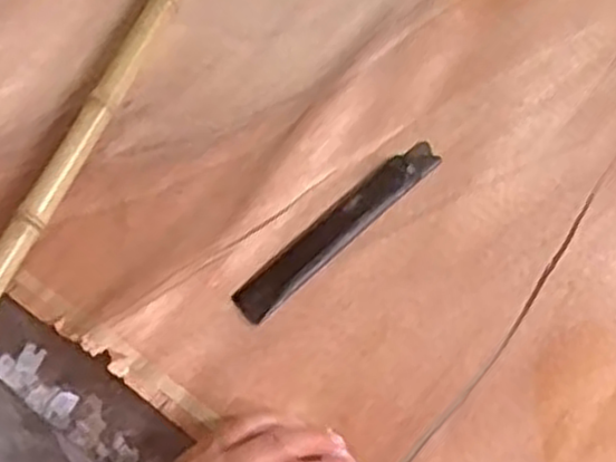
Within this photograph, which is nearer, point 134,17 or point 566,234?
point 566,234

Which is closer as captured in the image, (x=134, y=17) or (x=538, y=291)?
(x=538, y=291)

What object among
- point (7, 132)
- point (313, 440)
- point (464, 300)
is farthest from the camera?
point (7, 132)

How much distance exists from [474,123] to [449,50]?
0.057 meters

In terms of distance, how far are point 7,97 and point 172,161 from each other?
0.387ft

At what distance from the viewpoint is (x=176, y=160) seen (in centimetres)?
54.4

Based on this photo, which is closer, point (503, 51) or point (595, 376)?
point (595, 376)

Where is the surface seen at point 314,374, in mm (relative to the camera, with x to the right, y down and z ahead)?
(4, 81, 480)

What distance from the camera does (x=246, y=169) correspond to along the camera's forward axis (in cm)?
52.8

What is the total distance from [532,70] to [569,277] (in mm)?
144

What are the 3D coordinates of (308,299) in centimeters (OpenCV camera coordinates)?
(0.0, 4.0, 49.8)

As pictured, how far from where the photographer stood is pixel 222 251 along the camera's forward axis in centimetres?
50.5

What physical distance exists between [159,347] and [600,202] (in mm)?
277

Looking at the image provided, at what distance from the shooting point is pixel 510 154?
526mm

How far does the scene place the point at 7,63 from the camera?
1.858 ft

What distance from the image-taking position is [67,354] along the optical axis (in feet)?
1.643

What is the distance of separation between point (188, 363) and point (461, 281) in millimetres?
165

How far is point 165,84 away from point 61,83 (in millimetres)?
69

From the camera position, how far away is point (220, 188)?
0.524 meters

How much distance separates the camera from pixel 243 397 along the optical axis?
47.1 cm

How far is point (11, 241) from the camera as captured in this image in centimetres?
49.7

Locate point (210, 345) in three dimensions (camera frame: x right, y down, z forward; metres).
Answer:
(-0.056, 0.066, 0.488)

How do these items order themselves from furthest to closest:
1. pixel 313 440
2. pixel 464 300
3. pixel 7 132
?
pixel 7 132 → pixel 464 300 → pixel 313 440
